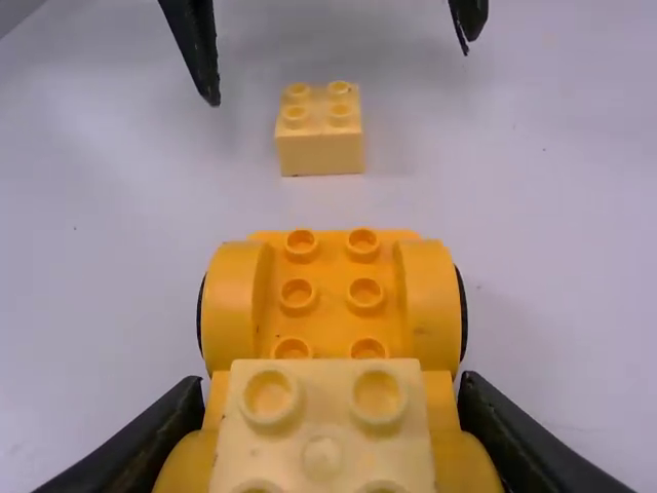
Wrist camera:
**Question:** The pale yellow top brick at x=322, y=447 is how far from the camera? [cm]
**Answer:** Roughly 5.9 cm from the viewpoint.

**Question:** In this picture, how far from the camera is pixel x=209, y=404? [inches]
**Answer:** Its depth is about 3.0 in.

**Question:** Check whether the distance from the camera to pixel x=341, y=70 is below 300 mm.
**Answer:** Yes.

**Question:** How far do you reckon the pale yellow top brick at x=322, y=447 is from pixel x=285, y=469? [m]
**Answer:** Approximately 0.006 m.

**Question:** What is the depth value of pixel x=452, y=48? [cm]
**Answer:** I'd estimate 21.8 cm.

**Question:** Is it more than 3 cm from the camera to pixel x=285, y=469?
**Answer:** Yes.

